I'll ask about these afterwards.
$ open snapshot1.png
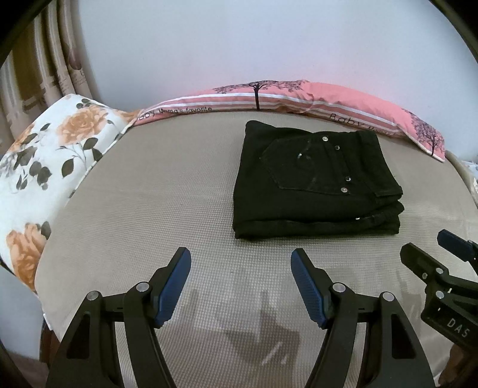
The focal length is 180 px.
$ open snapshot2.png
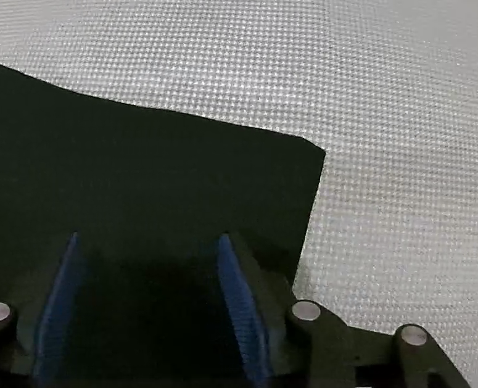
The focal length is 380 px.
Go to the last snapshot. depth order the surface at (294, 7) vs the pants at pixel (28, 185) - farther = the surface at (294, 7)
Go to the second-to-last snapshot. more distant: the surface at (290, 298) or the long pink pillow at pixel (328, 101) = the long pink pillow at pixel (328, 101)
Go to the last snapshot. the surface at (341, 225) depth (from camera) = 16.3 cm
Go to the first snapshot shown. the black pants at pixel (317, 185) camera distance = 24.7 cm
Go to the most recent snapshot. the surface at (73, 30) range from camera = 18.3 cm
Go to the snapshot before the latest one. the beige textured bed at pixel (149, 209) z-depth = 28.8 cm
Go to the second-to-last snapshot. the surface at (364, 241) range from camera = 22.2 cm
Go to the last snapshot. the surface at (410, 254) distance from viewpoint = 16.1 cm
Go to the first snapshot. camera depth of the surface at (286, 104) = 38.8 cm
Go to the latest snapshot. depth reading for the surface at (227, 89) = 17.6 cm
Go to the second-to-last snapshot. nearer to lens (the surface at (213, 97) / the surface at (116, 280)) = the surface at (116, 280)
